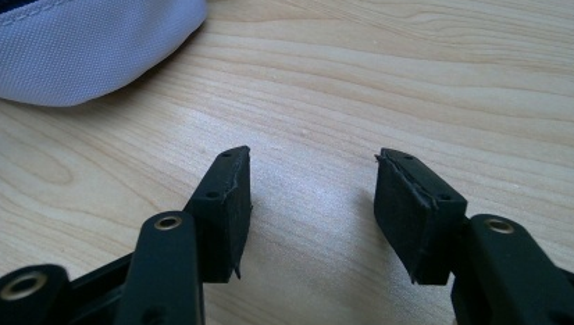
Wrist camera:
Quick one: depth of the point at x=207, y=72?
~14.2cm

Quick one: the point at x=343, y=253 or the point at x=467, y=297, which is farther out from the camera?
The point at x=343, y=253

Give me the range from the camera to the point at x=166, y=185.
~11.3cm

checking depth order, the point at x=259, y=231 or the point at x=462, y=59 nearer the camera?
The point at x=259, y=231

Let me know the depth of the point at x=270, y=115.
~12.9cm

